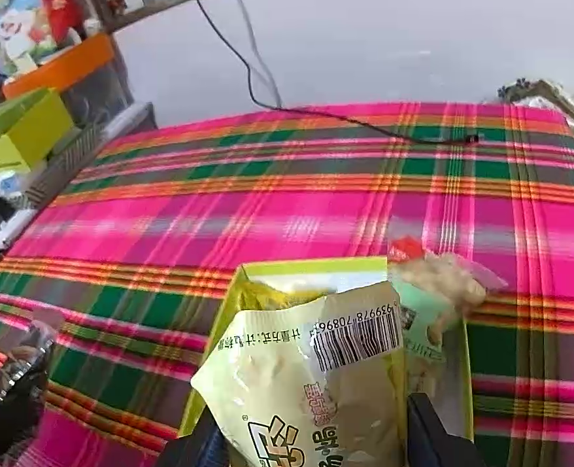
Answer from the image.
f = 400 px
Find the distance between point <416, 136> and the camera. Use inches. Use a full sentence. In camera coordinates, point <416, 136> has a depth of 17.3 in.
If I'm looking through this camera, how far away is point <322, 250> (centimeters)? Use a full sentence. Point <322, 250> appears at a camera distance of 33.1 cm.
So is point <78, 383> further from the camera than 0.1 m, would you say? Yes.
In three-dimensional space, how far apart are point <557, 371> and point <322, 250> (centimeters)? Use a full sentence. Point <557, 371> and point <322, 250> sit about 20.4 cm from each other.
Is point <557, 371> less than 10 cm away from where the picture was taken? No.
